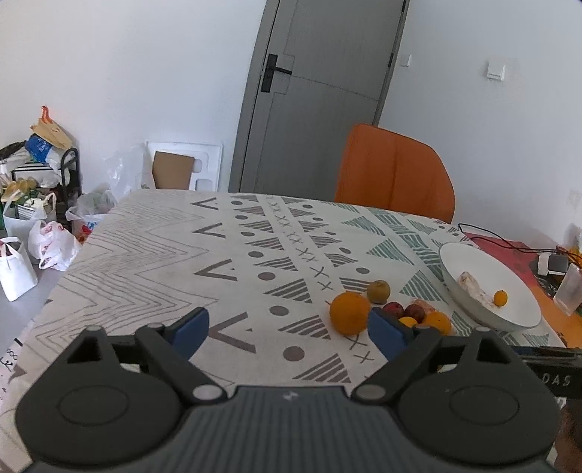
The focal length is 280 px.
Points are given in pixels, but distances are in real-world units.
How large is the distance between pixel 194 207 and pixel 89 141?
1.48 metres

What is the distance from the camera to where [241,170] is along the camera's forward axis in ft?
5.43

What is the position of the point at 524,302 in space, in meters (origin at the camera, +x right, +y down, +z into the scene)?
(0.378, 0.103, 0.323)

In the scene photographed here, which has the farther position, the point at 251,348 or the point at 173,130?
the point at 173,130

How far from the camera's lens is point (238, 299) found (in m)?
0.26

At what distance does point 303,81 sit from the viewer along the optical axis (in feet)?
4.79

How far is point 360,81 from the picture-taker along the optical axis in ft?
5.03

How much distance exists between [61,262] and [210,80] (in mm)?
1235

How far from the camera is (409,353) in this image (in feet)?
0.24

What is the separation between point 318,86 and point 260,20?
21.23 inches

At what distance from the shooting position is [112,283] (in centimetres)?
22.9

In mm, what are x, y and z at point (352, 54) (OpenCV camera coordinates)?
(380, -1129, 1425)

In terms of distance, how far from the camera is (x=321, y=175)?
1811 mm

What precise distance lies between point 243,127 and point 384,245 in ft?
4.40

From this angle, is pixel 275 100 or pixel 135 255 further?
pixel 275 100

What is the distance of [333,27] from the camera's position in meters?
1.31

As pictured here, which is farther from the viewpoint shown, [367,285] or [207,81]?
[207,81]

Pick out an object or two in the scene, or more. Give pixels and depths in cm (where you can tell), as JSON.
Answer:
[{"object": "grey door", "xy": [318, 88], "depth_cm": 150.3}, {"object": "red mat", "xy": [508, 253], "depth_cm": 58.9}, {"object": "orange chair", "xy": [393, 170], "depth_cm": 83.8}, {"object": "clear cup", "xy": [571, 290]}]
